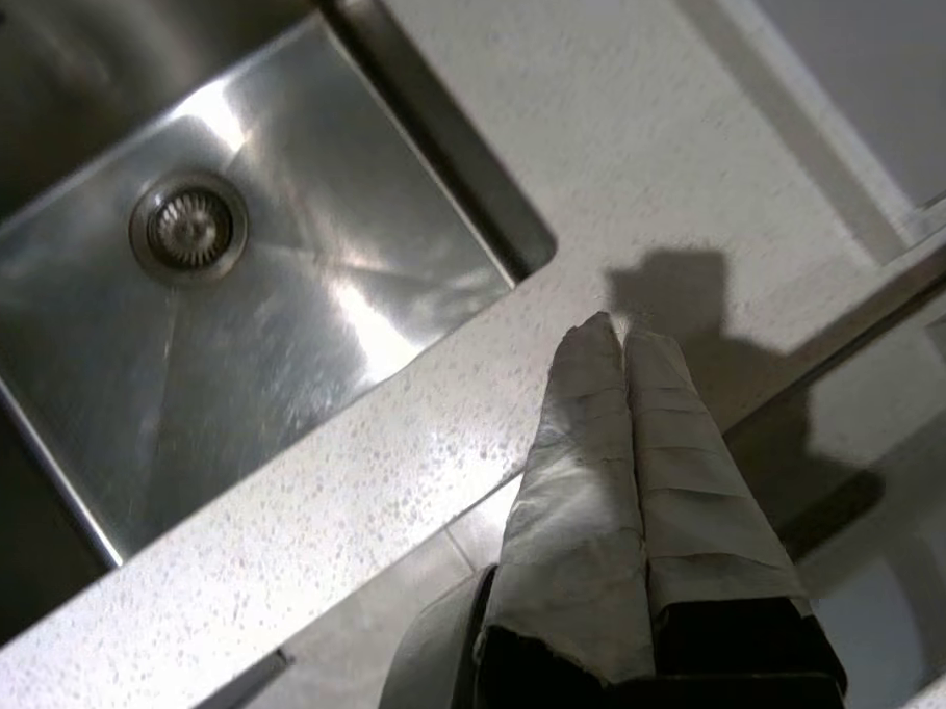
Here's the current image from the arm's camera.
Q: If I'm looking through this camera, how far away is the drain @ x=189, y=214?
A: About 64 centimetres
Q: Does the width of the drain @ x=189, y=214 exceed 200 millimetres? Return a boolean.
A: False
